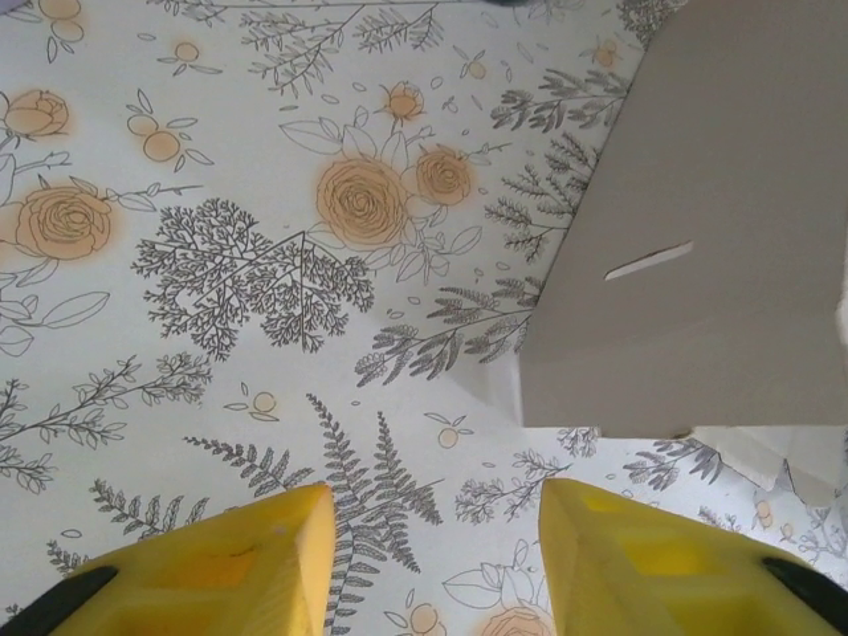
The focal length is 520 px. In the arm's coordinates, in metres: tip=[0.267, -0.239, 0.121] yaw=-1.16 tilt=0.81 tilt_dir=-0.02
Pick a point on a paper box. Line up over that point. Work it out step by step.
Paper box: at (684, 317)
Going straight down, the gripper lands at: (320, 486)
Offset right in the picture ≈ 0.082 m
Offset up in the picture ≈ 0.046 m
Picture right, in the arm's axes = (cos(yaw), sin(yaw)) = (cos(-1.16), sin(-1.16)) = (0.399, -0.917)
Picture up, in the arm's axes = (-sin(yaw), cos(yaw)) = (0.917, 0.399)
Move = offset right × picture right + offset up × picture up = 0.082 × (0.399, -0.917) + 0.046 × (0.917, 0.399) = (0.075, -0.057) m
Goal = tip + move = (0.267, -0.239) + (0.075, -0.057) = (0.342, -0.296) m
Distance to move = √(0.075² + (-0.057)²) = 0.094 m
Lined up to begin with (within 0.02 m)? 0.094 ≥ 0.02, so no
